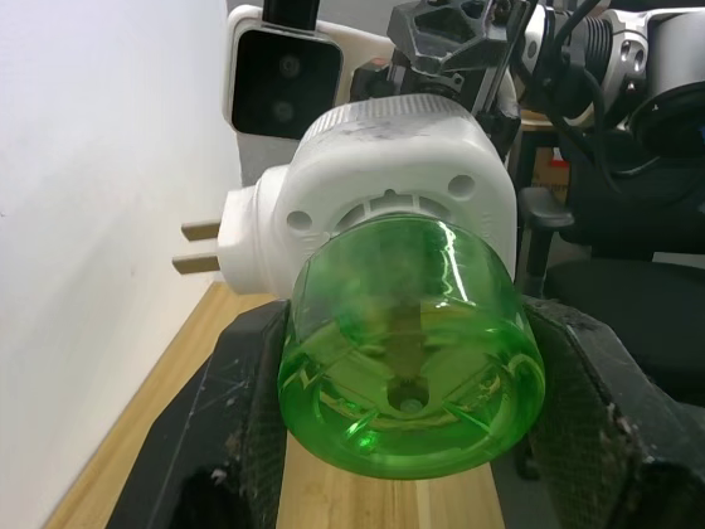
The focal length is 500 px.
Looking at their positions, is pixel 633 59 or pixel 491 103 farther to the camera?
pixel 633 59

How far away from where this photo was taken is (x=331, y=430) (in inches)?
3.12

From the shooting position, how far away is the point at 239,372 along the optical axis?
0.228 ft

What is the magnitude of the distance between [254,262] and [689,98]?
0.250 m

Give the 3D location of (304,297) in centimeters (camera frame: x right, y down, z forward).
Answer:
(-0.8, 0.5, 8.5)

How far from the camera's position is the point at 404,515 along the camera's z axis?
30.2 cm

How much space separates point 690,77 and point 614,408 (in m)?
0.267

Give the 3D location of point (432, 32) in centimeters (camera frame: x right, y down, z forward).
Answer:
(2.0, -5.9, 12.4)

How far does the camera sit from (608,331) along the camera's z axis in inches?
2.89

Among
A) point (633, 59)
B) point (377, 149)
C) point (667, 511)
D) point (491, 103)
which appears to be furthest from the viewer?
point (633, 59)

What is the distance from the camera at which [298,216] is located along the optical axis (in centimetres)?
11.3

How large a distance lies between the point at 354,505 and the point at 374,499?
13 millimetres

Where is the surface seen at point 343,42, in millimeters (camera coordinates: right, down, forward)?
(-4, -85, 189)

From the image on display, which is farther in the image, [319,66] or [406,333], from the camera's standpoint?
[319,66]

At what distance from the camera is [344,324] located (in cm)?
7.3

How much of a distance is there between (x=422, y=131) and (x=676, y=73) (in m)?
0.232

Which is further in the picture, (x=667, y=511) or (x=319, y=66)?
(x=319, y=66)

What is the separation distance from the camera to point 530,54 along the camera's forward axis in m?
0.276

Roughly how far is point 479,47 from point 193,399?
0.329 feet

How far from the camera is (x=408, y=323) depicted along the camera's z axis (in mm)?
73

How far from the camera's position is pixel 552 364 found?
7.7 centimetres

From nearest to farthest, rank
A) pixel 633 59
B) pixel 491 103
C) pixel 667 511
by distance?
pixel 667 511, pixel 491 103, pixel 633 59

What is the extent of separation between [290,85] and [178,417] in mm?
147
